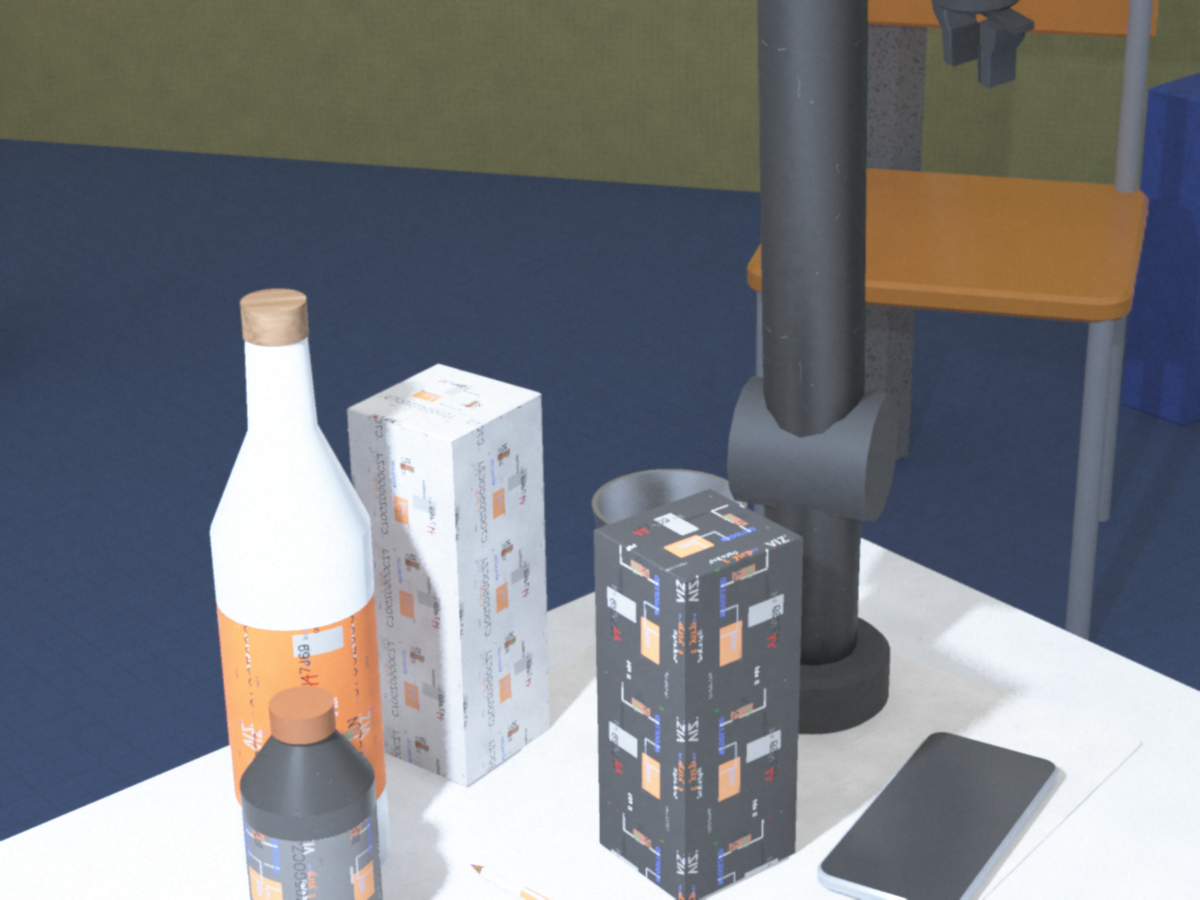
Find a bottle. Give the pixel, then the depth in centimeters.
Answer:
(310,807), 106.8 centimeters

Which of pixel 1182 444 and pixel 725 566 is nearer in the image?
pixel 725 566

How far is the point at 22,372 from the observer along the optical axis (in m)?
3.672

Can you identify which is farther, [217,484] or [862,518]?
[217,484]

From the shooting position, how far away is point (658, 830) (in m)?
1.156

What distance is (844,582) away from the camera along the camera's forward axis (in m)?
1.284

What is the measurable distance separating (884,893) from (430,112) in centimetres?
352.1

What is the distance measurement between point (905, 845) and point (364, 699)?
282 millimetres

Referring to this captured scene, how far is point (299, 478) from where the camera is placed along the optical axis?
43.13 inches

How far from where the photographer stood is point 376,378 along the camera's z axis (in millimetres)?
3631

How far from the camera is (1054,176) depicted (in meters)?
4.265

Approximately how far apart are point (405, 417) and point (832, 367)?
222mm

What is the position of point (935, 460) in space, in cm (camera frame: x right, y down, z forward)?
(47.4, 1.5, 333.1)

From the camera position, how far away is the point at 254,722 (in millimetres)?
1137

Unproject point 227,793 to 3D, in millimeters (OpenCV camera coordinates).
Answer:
(-198, 183, 1257)

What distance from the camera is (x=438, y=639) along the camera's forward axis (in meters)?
1.228

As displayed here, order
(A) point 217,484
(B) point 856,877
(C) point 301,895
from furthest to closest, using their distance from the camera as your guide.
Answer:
(A) point 217,484
(B) point 856,877
(C) point 301,895

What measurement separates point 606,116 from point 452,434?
332.4 centimetres
